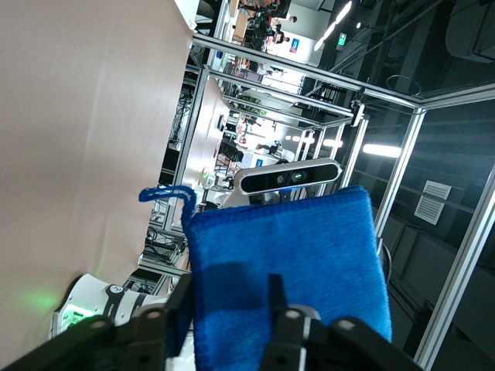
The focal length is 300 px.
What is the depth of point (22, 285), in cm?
62.6
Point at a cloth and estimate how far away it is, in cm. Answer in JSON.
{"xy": [317, 243], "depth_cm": 16.5}
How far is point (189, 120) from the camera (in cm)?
205.0
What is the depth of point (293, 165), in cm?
35.2
